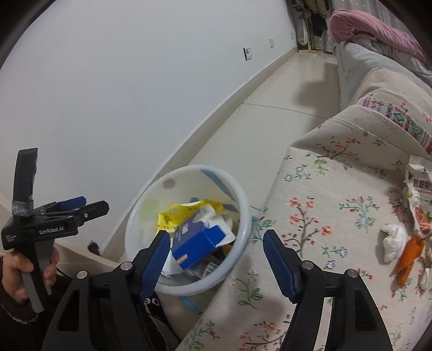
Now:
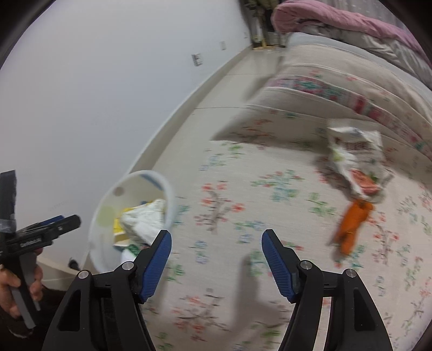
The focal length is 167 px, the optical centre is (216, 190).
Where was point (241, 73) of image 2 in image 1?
[289, 74]
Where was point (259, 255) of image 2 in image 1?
hidden
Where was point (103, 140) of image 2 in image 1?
[146, 123]
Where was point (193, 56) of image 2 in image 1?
[244, 49]
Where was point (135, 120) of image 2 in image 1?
[181, 106]
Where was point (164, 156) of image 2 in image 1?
[207, 148]
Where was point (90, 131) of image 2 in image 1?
[133, 111]
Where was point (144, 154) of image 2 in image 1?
[187, 143]
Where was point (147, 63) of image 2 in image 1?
[198, 50]
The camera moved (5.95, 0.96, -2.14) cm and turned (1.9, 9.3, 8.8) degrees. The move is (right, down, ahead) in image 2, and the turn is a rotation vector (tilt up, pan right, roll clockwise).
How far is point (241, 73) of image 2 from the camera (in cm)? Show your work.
In image 1: (289, 74)
Lens distortion: too large to triangulate
Depth ≈ 112.3 cm
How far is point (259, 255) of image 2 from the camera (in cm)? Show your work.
In image 1: hidden, so can't triangulate
Depth ≈ 12.6 cm
